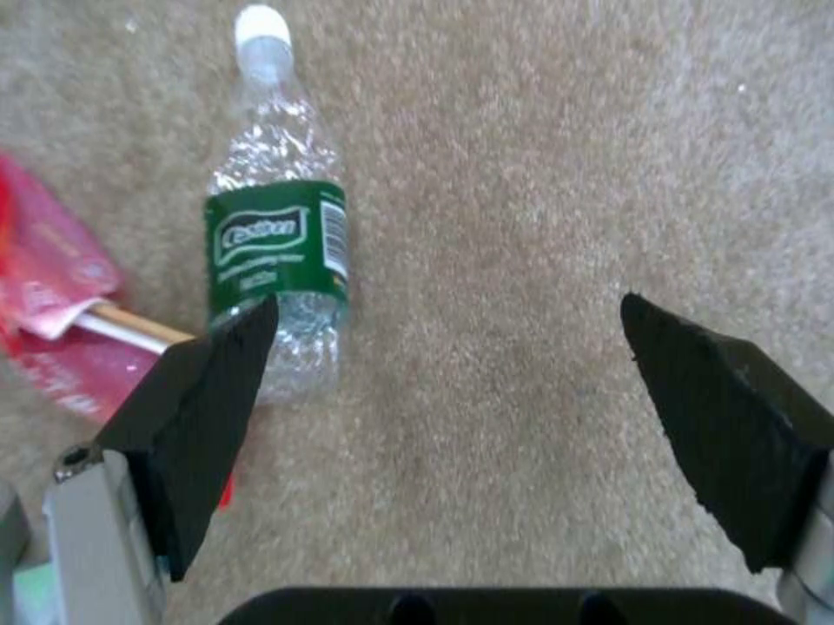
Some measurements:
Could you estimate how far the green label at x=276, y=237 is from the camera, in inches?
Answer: 7.8 inches
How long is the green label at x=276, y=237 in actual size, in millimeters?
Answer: 67 millimeters
